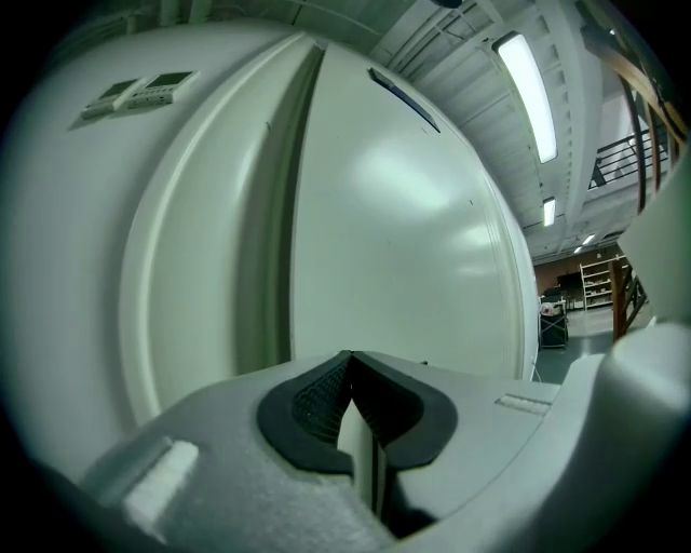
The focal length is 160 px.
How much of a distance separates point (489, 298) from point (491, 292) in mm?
31

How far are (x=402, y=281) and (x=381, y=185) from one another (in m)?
0.12

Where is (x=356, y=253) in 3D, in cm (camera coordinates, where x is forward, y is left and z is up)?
(14.4, -0.8, 1.8)

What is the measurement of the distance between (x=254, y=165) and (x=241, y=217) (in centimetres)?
5.2

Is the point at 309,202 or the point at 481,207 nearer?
the point at 309,202

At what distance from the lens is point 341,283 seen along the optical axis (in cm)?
13.2

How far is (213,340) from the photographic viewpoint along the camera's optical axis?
8.5 cm

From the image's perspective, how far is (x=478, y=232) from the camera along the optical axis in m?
0.34

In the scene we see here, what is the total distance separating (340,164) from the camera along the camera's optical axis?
15.5 centimetres

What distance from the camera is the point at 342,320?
127mm

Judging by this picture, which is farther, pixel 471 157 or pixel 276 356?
pixel 471 157

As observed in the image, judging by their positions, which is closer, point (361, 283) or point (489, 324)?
point (361, 283)

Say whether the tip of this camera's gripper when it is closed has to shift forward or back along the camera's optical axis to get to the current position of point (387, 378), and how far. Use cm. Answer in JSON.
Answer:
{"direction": "back", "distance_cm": 3.9}

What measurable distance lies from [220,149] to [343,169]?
120 mm

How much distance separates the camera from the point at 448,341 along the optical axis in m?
0.20

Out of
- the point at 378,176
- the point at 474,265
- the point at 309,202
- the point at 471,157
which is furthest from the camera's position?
the point at 471,157

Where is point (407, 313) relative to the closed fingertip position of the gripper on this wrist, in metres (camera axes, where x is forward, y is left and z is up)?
(0.052, -0.054, 0.012)

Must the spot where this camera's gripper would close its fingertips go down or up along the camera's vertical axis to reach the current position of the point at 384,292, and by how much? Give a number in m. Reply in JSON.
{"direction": "up", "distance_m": 0.036}

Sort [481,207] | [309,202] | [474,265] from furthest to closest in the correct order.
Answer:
[481,207] > [474,265] > [309,202]

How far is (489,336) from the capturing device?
286 mm

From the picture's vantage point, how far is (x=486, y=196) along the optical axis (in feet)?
1.71

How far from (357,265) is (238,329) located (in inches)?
4.18

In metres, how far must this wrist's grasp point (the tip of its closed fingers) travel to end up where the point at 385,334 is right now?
0.04

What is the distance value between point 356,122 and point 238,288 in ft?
0.87

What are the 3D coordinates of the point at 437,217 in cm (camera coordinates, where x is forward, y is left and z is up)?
(23.5, -14.3, 9.0)

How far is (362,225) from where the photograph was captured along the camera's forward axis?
15.3 centimetres

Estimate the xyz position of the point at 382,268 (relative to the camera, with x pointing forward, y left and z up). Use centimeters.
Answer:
(15.6, -3.4, 0.5)
